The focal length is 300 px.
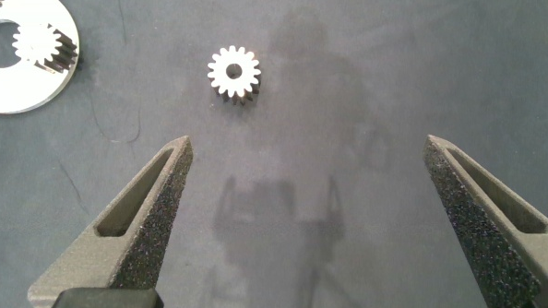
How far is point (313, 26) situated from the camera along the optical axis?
0.327 meters

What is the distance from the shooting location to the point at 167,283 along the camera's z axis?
0.301 m

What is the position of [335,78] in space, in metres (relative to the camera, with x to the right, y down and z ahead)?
(0.066, -0.081, 0.323)

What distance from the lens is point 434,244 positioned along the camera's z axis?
0.314 m

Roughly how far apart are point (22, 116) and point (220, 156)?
204mm

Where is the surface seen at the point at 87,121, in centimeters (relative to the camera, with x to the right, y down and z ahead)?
(-19.1, -3.4, 31.0)

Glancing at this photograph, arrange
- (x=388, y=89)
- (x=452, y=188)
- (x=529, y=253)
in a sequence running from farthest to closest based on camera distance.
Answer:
1. (x=388, y=89)
2. (x=452, y=188)
3. (x=529, y=253)

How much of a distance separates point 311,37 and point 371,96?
0.091m

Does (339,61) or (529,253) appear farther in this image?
(339,61)

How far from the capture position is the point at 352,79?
324 millimetres

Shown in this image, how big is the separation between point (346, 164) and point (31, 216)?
1.060ft

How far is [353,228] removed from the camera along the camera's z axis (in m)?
0.312

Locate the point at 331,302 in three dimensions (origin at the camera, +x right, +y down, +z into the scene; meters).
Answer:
(0.060, 0.154, 0.306)

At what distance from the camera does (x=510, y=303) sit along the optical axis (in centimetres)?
7.4

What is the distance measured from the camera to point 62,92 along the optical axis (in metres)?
0.311

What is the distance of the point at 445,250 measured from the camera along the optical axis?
12.37 inches

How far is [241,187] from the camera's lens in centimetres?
31.1

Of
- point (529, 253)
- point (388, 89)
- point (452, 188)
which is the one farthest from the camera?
point (388, 89)

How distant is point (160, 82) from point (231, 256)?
7.68 inches

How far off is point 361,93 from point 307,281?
207mm

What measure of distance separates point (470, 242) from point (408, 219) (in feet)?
0.791

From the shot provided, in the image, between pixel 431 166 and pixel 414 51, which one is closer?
pixel 431 166
